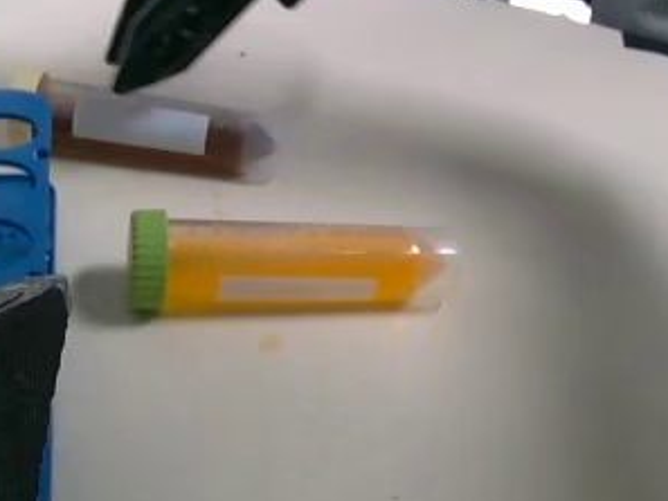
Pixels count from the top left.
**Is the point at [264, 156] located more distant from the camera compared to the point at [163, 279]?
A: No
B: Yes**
B: Yes

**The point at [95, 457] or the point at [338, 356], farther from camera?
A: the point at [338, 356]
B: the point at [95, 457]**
A: the point at [338, 356]

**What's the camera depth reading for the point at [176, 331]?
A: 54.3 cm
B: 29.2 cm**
B: 29.2 cm

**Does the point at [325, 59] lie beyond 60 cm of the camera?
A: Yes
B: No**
B: No

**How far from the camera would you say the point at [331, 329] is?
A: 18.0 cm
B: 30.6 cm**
B: 30.6 cm

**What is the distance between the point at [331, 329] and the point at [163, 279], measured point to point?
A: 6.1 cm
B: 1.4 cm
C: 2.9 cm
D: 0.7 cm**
A: 6.1 cm

